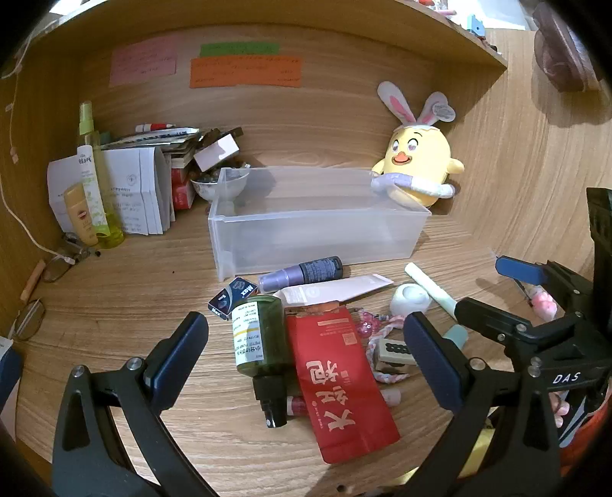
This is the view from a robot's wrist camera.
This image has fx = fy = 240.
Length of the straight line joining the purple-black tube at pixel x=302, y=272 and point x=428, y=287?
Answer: About 0.148 m.
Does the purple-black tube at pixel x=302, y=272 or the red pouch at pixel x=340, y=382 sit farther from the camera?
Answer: The purple-black tube, I'd say.
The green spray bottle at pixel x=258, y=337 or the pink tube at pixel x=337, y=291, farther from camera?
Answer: My answer is the pink tube.
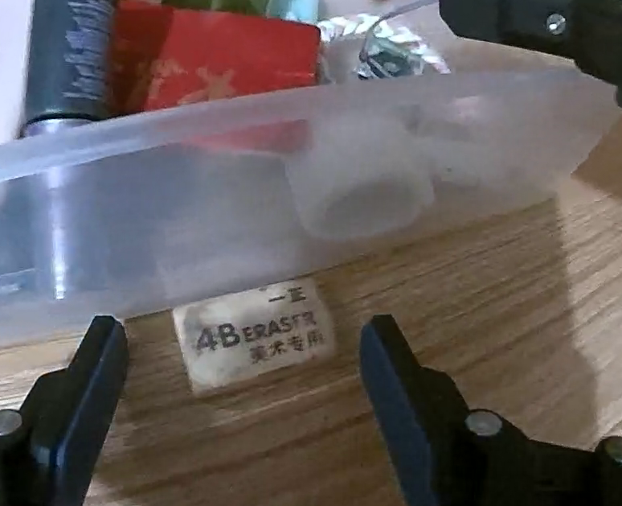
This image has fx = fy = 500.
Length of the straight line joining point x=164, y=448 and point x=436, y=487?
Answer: About 0.072 m.
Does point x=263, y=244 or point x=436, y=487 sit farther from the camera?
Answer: Point x=263, y=244, I'd say.
